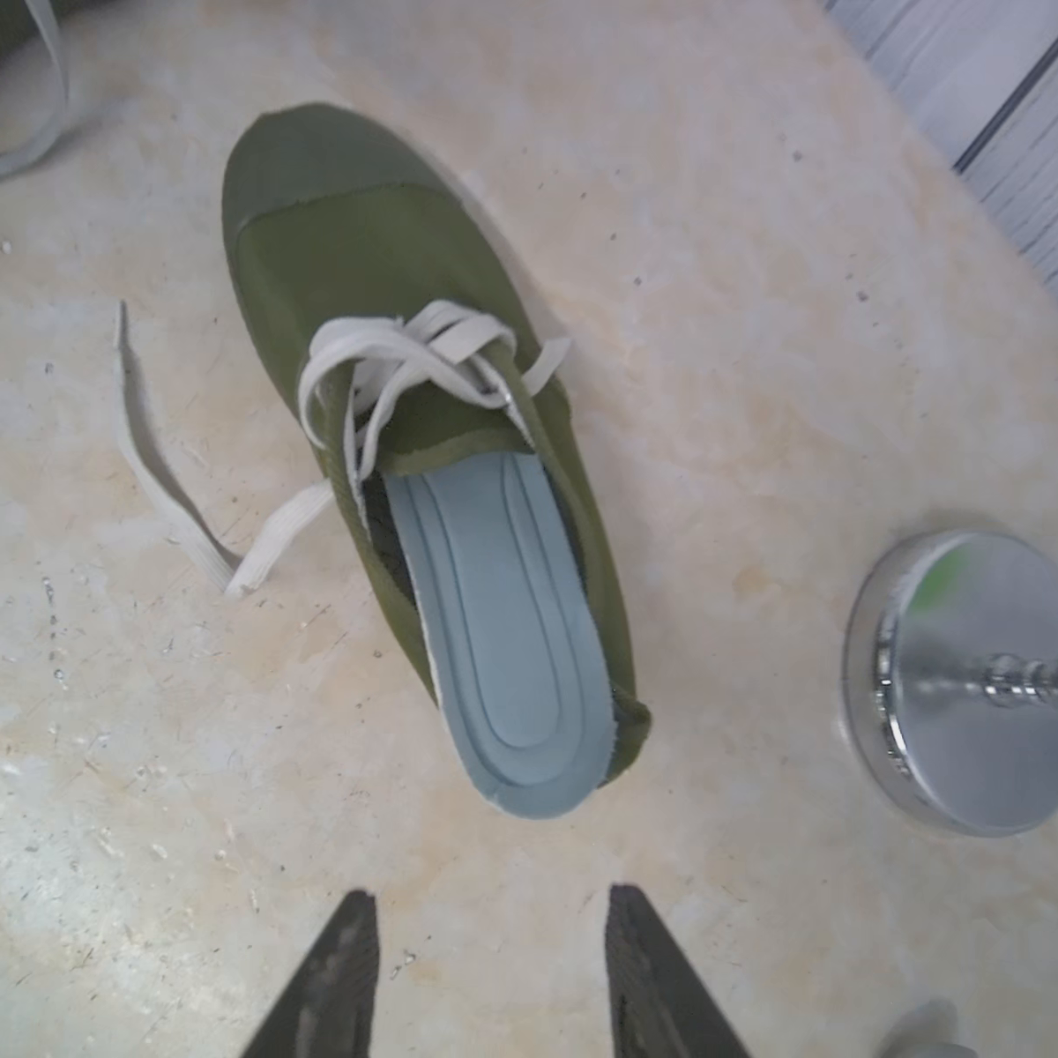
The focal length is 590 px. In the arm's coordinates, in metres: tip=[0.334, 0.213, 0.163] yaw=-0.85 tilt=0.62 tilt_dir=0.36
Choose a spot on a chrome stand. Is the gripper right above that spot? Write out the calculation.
Chrome stand: at (979, 688)
Where the gripper would land: (407, 730)
Error right in the picture: about 0.277 m
Error up in the picture: about 0.014 m
Picture right, in the arm's axes = (cos(yaw), sin(yaw)) = (cos(-0.85), sin(-0.85)) = (0.660, -0.751)
Picture up, in the arm's axes = (-sin(yaw), cos(yaw)) = (0.751, 0.660)
Move = error right * picture right + error up * picture up = 0.277 * (0.660, -0.751) + 0.014 * (0.751, 0.660) = (0.193, -0.199) m
Target = tip + move = (0.334, 0.213) + (0.193, -0.199) = (0.527, 0.014) m
Distance to move = sqrt(0.193^2 + (-0.199)^2) = 0.277 m
Lined up (within 0.02 m)? 0.277 >= 0.02, so no
